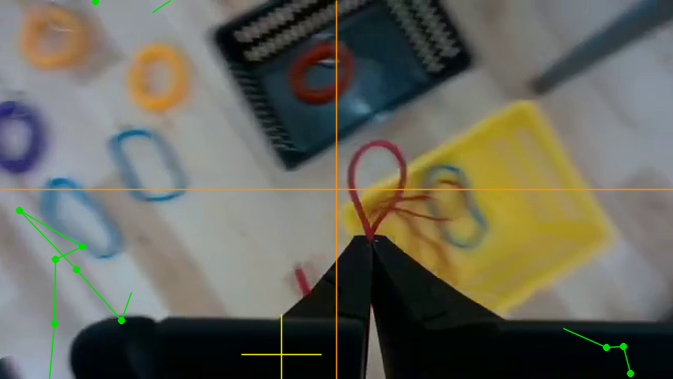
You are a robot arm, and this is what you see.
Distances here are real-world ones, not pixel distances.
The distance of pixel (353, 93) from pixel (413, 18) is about 73mm.
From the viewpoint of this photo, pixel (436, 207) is 282mm away.
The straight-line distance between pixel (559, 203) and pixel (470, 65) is 120mm.
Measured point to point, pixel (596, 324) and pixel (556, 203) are 257mm apart.
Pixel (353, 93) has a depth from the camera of 287mm.
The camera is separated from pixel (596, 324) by 34mm.
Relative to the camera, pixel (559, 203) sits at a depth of 248mm.
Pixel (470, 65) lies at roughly 237mm from the camera.
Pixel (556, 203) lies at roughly 251mm from the camera.
